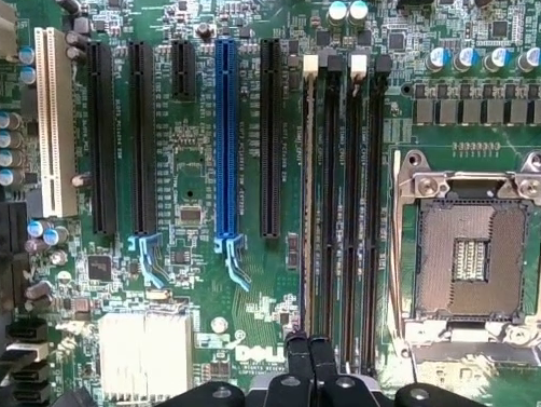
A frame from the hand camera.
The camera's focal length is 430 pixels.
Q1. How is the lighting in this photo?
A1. The lighting is bright, with some shiny or pale parts looking washed out.

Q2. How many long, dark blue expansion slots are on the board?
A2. There is one long, dark blue expansion slot.

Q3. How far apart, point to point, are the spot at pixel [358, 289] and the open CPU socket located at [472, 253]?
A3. 5.7cm

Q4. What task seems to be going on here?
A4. A gripper is being held over a computer motherboard, seemingly to assemble or service it.

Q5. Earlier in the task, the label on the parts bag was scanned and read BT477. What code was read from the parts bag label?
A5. The code on the parts bag label was BT477.

